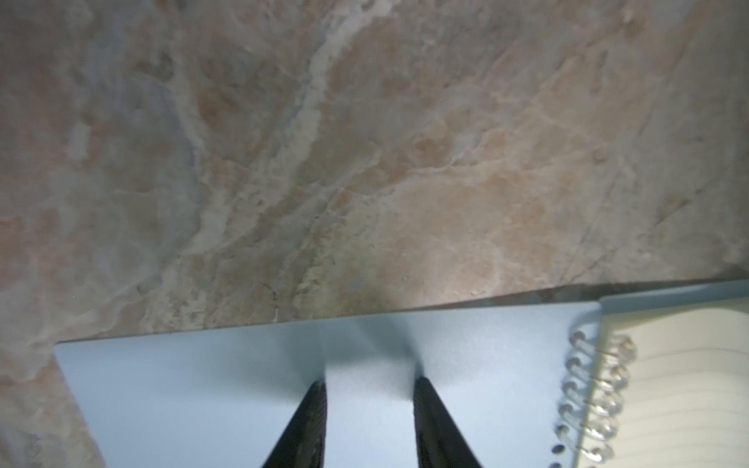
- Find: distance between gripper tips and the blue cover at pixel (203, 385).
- around 6.0 cm
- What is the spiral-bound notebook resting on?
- It is resting on a brown and grey marble-patterned surface.
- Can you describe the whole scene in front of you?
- A spiral notebook with a pale blue cover lies open on a marble-patterned surface in brown, pink and grey tones. Its cream lined pages show at the right, beyond the ring binding. Two dark gripper fingertips reach in from the bottom edge, in front of the cover.
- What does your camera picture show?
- It shows two dark gripper fingers over the light blue cover of an open spiral notebook on a marbled surface.
